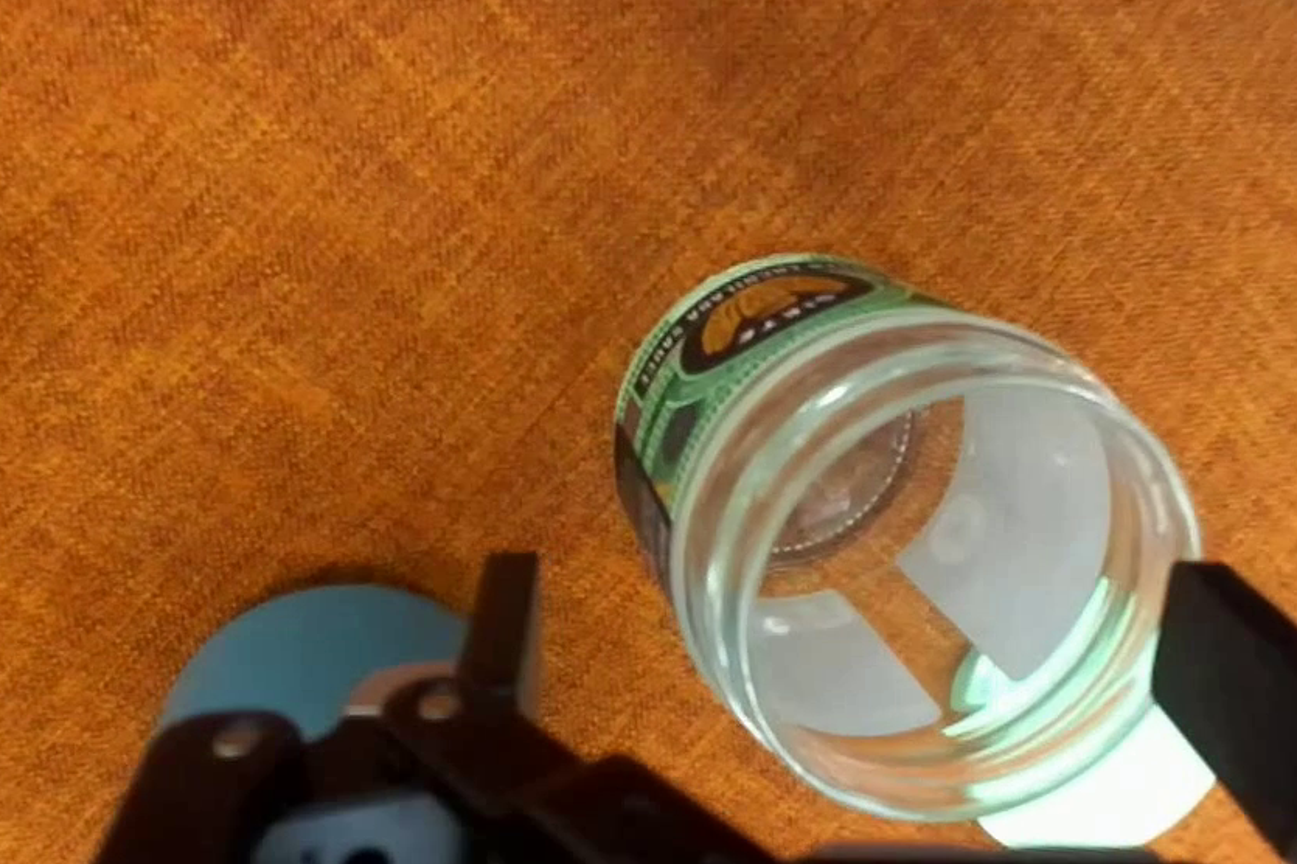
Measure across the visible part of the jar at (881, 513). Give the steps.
Real span: about 12.6 cm
Edges: (676, 307), (1115, 747)
Apparent span = sqrt((1115 - 676)^2 + (747 - 307)^2) = 622 px
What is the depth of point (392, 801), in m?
0.111
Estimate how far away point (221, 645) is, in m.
0.255
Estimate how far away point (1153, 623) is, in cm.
18.6
